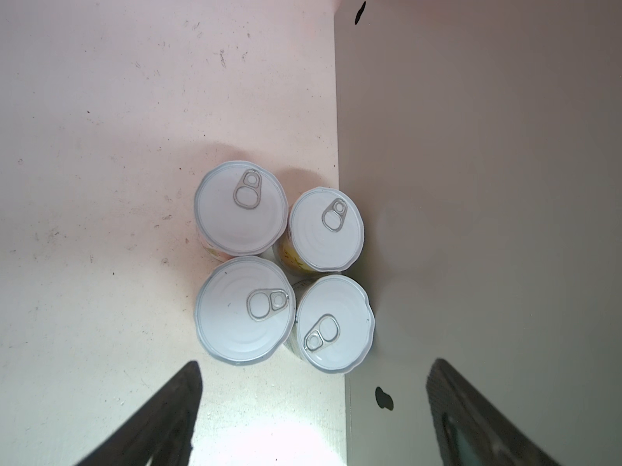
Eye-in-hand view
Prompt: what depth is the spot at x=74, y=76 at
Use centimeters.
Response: Looks like 24.0 centimeters.

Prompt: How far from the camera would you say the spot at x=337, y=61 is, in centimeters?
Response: It's about 35.9 centimeters away.

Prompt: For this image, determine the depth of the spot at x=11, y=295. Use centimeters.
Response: Maybe 19.6 centimeters.

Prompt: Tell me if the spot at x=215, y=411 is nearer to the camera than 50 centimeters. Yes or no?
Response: yes

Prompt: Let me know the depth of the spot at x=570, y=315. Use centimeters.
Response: I'd say 11.5 centimeters.

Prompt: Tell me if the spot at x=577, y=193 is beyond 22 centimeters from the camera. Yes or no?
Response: no

